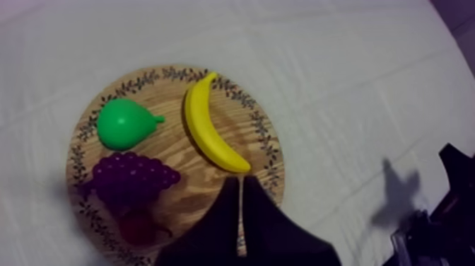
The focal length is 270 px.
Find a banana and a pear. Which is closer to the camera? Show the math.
Banana: pixel (216, 150), depth: about 37.7 cm
Pear: pixel (127, 122), depth: about 33.0 cm
Comparison: 33.0 < 37.7
Answer: pear
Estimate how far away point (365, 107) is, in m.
0.512
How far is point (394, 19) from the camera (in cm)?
64.3
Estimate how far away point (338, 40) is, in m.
0.548
